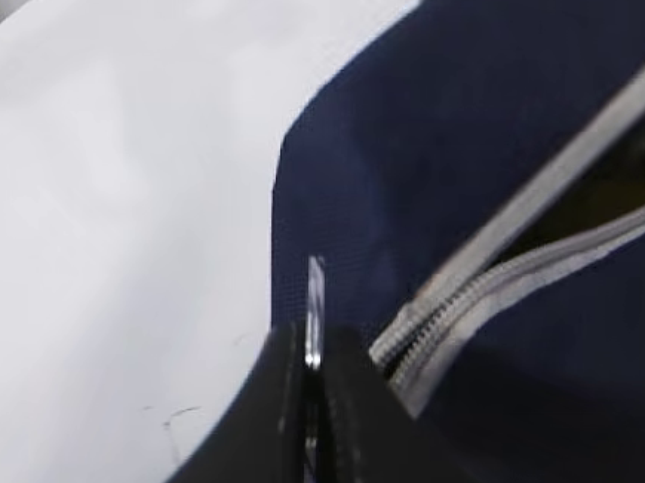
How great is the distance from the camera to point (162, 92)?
1.874 feet

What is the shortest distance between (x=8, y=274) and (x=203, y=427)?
19.5cm

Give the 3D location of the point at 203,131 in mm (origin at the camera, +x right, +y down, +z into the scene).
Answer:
(-87, -81, 531)

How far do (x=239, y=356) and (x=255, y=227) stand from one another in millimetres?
91

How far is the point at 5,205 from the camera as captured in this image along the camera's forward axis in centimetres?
53.3

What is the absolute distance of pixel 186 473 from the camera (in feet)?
0.255

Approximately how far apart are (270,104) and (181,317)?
18.3cm

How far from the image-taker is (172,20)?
634 mm

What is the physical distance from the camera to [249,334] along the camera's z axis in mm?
416

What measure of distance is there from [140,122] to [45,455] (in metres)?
0.258

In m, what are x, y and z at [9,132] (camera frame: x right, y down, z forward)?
(-0.252, -0.088, 0.586)

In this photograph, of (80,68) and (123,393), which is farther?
(80,68)

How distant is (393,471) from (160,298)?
0.384 meters

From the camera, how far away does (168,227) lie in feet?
1.576

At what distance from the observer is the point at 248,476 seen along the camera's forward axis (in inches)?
3.02

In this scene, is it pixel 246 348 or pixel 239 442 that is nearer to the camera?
pixel 239 442

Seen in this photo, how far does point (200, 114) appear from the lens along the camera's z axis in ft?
1.785

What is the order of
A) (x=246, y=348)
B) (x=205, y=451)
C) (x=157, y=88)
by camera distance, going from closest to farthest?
(x=205, y=451), (x=246, y=348), (x=157, y=88)

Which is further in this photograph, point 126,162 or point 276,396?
point 126,162

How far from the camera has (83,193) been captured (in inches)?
20.48

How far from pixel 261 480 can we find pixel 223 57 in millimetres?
541

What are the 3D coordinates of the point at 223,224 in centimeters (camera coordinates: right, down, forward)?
(-6.5, -1.1, 47.1)

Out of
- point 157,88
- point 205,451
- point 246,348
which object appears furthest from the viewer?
point 157,88
